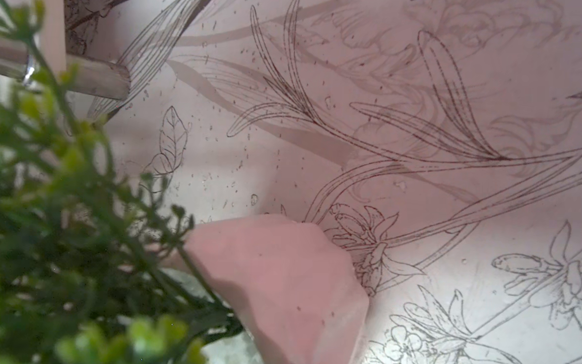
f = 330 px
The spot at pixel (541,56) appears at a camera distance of 13.2 centimeters.
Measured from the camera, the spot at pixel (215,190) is 21.9 centimeters away.
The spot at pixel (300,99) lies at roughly 18.6 centimeters from the camera.
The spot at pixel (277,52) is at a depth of 19.3 centimeters.
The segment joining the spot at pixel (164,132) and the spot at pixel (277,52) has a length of 10.4 centimeters.
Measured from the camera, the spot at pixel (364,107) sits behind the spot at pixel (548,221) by 3.8 centimeters.
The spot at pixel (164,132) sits 24.4 centimeters from the camera.
